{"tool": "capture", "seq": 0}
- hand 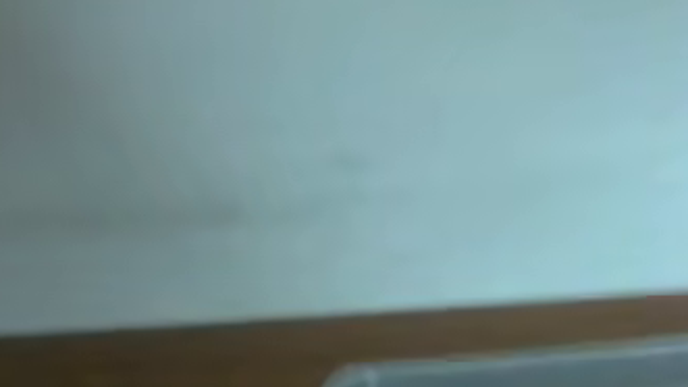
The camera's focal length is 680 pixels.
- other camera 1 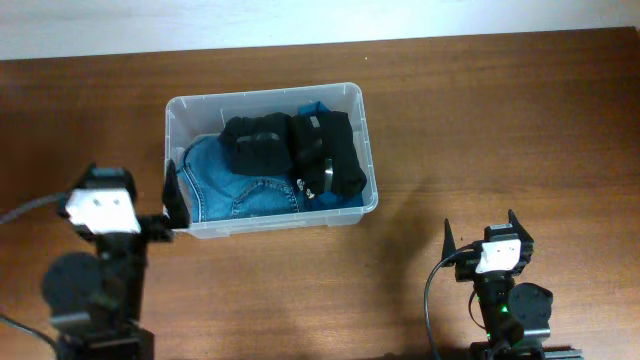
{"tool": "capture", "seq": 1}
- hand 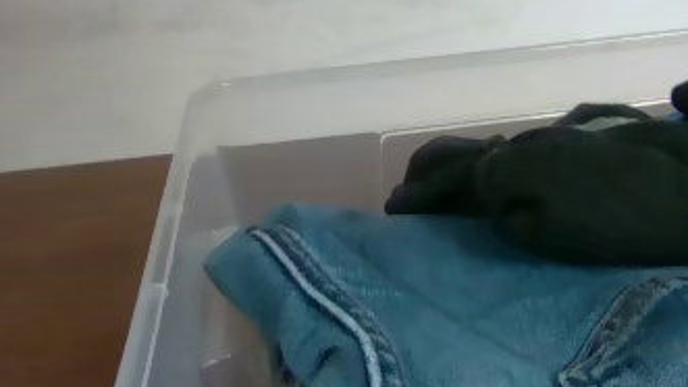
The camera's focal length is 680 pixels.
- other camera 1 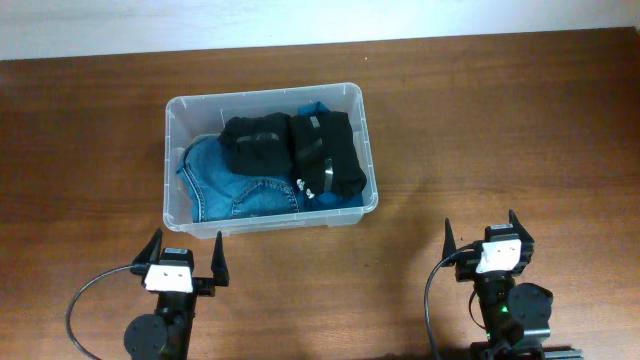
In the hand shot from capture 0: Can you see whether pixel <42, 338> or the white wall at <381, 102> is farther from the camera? Pixel <42, 338>
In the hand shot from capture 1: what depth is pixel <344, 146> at 390 millimeters
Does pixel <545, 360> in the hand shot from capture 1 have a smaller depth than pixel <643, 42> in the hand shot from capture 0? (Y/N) Y
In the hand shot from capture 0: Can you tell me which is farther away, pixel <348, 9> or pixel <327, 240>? Pixel <327, 240>
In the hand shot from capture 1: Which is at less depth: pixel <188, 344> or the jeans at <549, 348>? The jeans at <549, 348>
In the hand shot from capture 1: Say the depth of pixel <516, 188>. 253 millimeters
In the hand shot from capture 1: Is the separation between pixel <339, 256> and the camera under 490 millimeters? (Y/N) Y
